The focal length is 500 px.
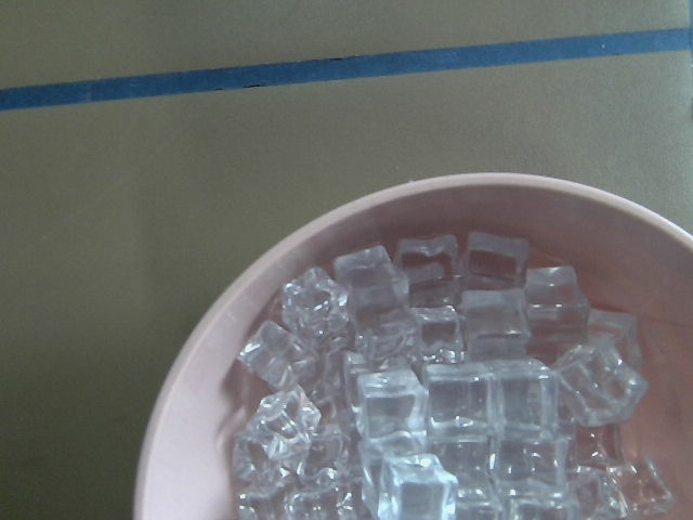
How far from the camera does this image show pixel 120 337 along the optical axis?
24.0 centimetres

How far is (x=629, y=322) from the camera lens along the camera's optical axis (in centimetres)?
19.2

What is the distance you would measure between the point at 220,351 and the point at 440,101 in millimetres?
153

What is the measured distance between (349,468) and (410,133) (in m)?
0.149

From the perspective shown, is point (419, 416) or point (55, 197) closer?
point (419, 416)

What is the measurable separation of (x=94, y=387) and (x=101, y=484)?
0.048 m

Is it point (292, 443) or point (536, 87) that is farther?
point (536, 87)

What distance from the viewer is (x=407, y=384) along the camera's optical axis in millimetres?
185

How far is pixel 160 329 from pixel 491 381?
0.503ft

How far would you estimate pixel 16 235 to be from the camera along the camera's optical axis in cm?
23.7

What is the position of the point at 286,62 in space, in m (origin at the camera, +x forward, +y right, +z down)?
(0.234, -0.029, -0.092)

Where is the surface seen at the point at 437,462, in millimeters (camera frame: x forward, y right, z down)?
(181, 33, 74)

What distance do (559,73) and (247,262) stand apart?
0.567ft

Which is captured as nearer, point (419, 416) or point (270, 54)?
point (419, 416)

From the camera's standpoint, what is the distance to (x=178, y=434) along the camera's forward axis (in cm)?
15.5

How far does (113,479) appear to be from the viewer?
0.243 m

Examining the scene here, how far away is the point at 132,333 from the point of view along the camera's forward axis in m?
0.240

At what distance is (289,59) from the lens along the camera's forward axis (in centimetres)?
23.4

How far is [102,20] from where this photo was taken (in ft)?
0.763

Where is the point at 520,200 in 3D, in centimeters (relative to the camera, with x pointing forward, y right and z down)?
(15.1, 5.2, -1.7)

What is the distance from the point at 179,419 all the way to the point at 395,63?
0.179 m
